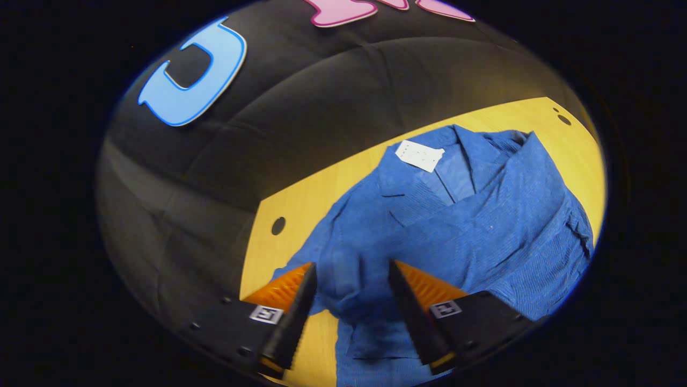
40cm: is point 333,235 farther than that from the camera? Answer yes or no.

no

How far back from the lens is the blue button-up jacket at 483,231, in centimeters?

About 15.9cm.

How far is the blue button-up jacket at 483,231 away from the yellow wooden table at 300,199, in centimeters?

I get 39.0cm.

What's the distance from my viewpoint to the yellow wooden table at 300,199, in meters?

About 0.422m.

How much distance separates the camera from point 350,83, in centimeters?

It's 25.0cm away.

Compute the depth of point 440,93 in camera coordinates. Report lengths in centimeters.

I'd say 25.7cm.

